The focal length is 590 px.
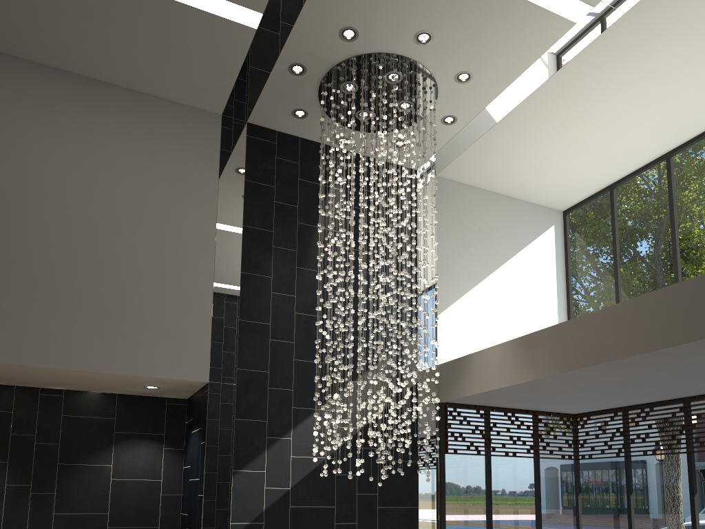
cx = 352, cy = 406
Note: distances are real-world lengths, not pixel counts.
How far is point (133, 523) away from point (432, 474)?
367cm

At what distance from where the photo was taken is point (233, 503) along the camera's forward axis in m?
6.34

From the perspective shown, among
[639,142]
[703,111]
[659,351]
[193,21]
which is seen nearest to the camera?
[659,351]

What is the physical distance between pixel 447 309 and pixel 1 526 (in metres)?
5.89

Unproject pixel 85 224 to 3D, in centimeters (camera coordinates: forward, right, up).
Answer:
(605, -272, 187)

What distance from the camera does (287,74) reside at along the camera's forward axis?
6.17 metres

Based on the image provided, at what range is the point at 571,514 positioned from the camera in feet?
27.4

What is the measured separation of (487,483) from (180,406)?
4066 mm

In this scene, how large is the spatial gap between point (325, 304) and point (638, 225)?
450 cm

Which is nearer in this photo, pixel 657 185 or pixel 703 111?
pixel 703 111

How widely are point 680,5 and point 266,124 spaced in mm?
4308

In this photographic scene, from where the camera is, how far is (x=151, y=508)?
7196mm

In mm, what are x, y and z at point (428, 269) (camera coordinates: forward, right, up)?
(7839, 1005, 1815)

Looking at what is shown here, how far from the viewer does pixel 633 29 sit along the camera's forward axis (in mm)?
5538

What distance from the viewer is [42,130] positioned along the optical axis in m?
5.99

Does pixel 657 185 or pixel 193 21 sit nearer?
pixel 193 21

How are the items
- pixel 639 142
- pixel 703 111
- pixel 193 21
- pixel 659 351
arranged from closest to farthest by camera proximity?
pixel 659 351 < pixel 193 21 < pixel 703 111 < pixel 639 142

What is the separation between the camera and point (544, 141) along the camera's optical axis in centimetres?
729

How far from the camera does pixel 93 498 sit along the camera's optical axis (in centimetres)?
693

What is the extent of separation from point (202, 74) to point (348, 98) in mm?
1565

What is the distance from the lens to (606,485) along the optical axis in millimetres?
7984

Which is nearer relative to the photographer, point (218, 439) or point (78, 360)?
point (78, 360)

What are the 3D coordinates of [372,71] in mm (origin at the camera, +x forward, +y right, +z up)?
(6117, 209, 3452)
